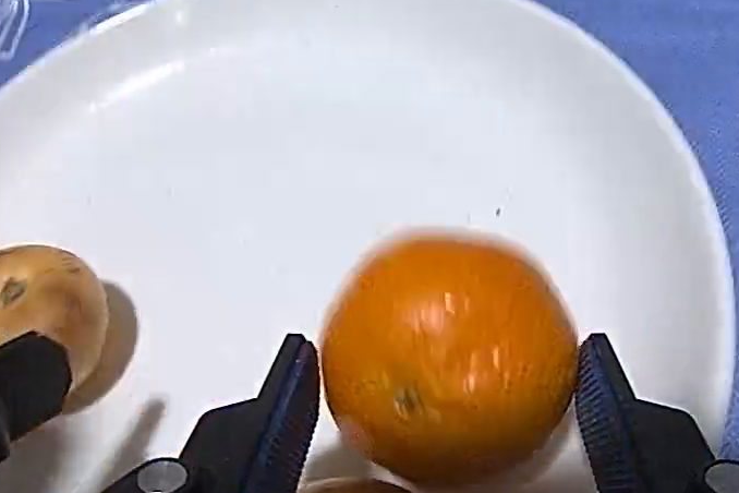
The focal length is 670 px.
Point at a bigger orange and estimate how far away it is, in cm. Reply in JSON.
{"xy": [451, 353], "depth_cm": 10.5}
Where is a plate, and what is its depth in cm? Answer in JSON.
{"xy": [251, 135], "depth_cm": 21.6}
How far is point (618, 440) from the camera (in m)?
0.09
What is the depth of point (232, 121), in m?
0.22
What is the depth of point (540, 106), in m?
0.19
